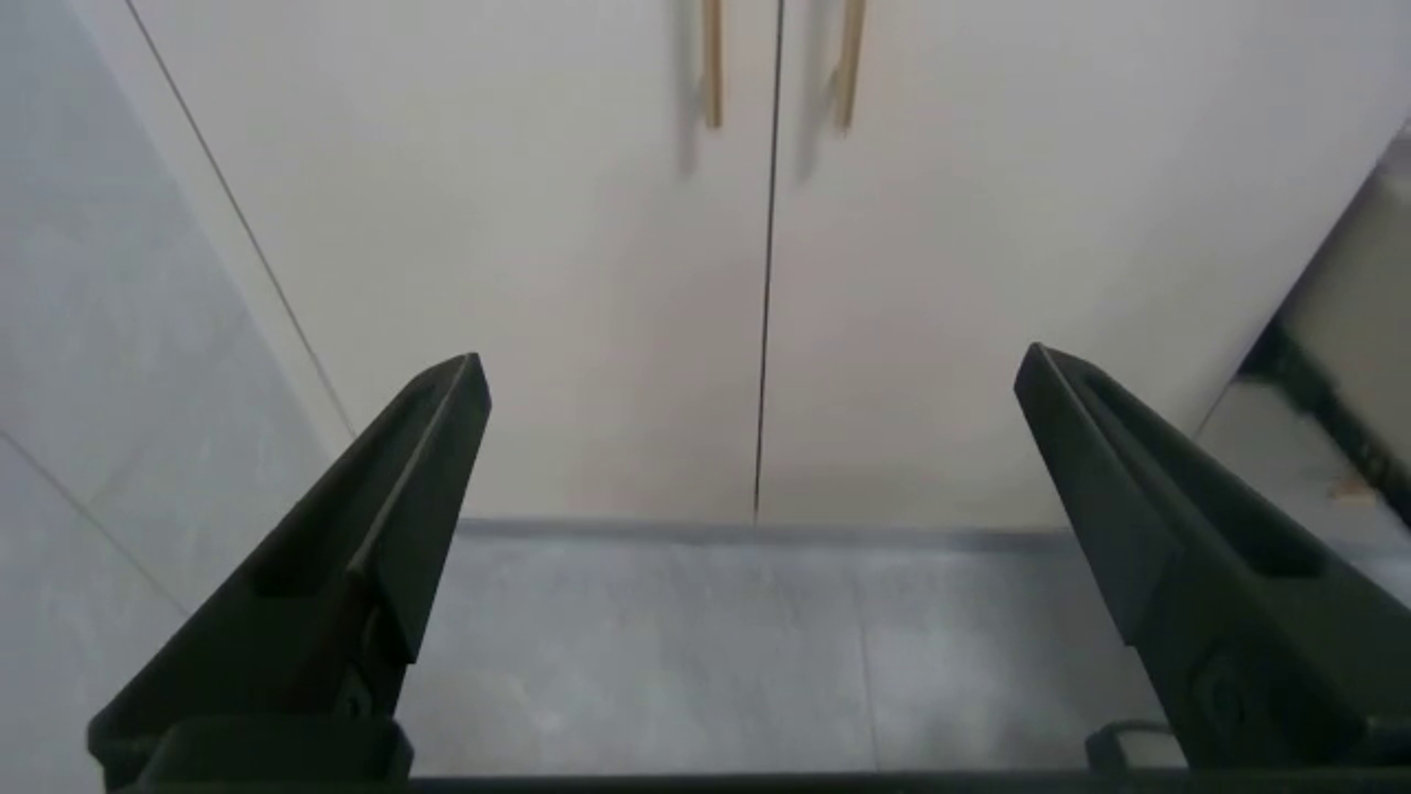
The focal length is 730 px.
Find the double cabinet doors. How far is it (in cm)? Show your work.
Location: (991, 263)
Opposite edges: (270, 263), (1304, 263)
Size in the image = 1304 - 270 = 1034 px
True size ≈ 76.9 cm
Distance = focal length * true size / size in the image = 730 * 76.9 / 1034 = 54.3 cm
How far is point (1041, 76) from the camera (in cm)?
43.6
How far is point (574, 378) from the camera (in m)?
0.631
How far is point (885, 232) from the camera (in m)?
0.518
